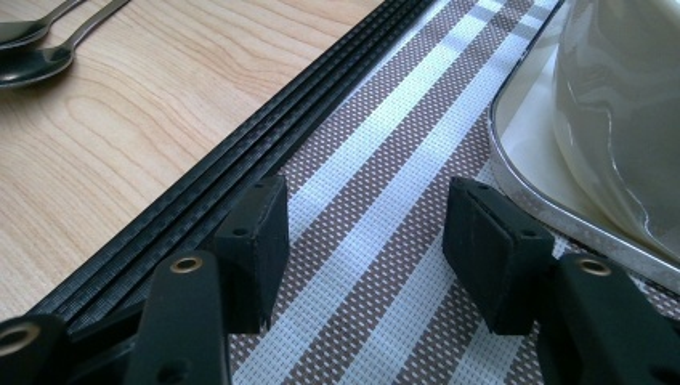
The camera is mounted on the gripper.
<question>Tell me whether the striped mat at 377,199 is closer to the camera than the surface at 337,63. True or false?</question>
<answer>true</answer>
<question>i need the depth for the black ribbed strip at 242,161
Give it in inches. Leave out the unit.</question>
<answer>4.8</answer>
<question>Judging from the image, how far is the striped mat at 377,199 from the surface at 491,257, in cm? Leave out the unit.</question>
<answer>4.9</answer>
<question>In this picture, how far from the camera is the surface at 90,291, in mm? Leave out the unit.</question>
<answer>99</answer>
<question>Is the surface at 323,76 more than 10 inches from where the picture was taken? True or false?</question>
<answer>false</answer>
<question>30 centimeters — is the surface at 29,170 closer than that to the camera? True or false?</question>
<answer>true</answer>
